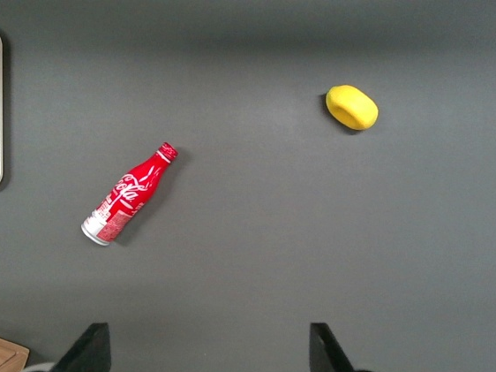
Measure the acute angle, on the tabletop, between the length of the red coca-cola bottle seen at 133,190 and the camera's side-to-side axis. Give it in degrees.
Approximately 47°.
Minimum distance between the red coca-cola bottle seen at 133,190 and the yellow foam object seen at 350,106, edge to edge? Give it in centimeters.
Approximately 24 cm.
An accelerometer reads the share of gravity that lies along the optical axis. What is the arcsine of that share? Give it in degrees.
Approximately 86°.
